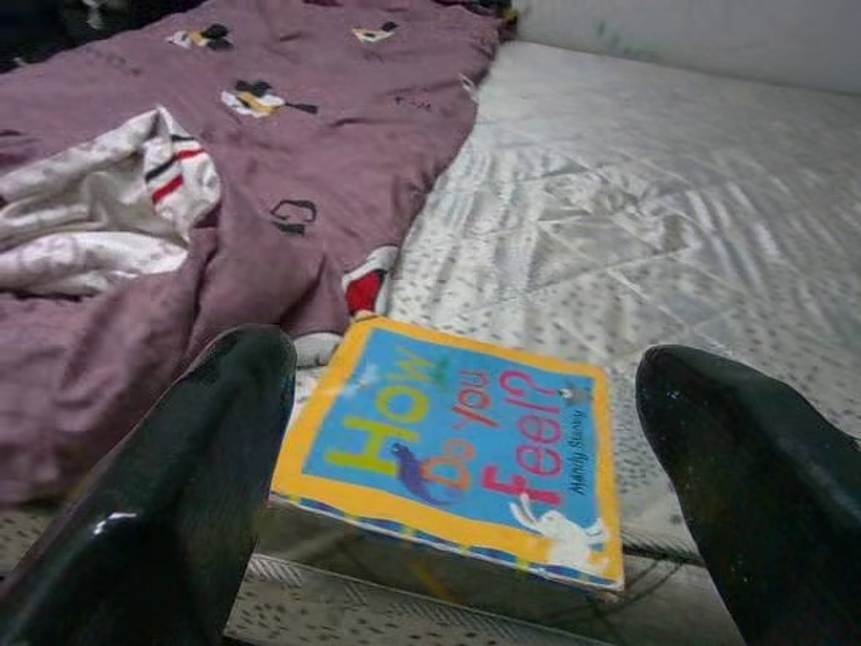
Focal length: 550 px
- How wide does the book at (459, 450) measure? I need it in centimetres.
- 18.7 centimetres
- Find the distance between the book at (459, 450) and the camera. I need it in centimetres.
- 31.9 centimetres
